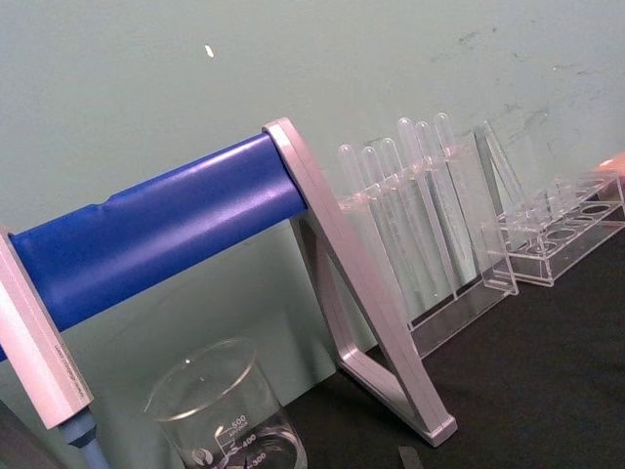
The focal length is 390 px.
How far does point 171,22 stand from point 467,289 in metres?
0.500

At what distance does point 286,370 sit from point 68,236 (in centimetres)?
32.5

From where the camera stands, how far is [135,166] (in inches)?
16.57

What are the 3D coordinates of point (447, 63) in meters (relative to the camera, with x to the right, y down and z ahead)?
(0.197, -0.245, 0.565)

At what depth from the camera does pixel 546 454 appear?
1.016 ft

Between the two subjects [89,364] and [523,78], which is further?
[523,78]

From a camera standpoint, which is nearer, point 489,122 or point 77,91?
point 77,91

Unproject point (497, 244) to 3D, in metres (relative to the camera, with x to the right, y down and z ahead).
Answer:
(0.265, 0.023, 0.554)

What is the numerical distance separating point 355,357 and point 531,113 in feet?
1.626

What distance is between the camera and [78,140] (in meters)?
0.399

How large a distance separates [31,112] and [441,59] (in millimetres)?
520

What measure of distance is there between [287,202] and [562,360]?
1.043ft

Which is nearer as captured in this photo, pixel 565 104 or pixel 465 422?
pixel 465 422

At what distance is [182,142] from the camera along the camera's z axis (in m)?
0.438

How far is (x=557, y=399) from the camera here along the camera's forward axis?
348 mm

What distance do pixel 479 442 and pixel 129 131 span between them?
1.517 ft

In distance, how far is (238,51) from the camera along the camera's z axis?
45.4cm

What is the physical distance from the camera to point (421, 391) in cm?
34.4

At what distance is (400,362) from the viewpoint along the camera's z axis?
0.335 metres

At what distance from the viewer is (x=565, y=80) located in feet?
2.166

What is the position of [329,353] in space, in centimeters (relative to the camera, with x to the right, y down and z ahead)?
(2.1, 16.7, 51.6)
